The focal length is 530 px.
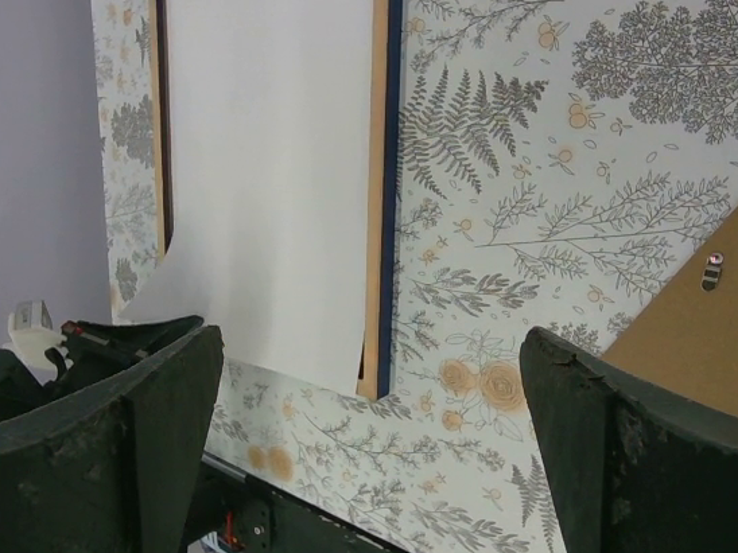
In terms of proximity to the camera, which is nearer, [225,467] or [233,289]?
[233,289]

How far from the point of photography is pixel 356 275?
48.0 cm

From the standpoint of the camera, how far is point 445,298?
42.6 centimetres

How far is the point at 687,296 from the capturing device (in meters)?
0.318

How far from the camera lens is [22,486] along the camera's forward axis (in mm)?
66

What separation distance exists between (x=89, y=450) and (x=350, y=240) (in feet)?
1.323

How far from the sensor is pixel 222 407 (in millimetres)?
631

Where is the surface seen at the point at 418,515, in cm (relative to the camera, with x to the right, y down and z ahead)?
(4.4, 21.5, 47.0)

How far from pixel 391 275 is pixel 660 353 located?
0.697 ft

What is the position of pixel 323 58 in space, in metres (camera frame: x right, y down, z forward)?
(-0.040, -0.195, 0.471)

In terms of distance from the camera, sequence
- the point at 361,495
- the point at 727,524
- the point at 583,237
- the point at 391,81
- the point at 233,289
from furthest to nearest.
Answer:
1. the point at 233,289
2. the point at 361,495
3. the point at 391,81
4. the point at 583,237
5. the point at 727,524

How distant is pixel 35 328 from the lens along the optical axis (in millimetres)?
504

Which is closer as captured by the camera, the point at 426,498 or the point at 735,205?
the point at 735,205

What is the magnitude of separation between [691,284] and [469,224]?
0.511ft

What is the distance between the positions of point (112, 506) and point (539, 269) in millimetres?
334

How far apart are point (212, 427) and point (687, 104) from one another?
1.940 feet

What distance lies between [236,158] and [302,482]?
35.2 centimetres

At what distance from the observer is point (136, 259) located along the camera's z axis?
0.714 meters

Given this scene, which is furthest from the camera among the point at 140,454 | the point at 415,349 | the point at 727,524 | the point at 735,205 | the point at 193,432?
the point at 415,349

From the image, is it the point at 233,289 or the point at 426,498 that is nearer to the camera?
the point at 426,498

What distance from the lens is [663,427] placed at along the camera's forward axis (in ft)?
0.255

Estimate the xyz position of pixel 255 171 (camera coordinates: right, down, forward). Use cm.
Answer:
(-11.7, -10.8, 54.6)

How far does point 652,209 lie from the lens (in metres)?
0.326
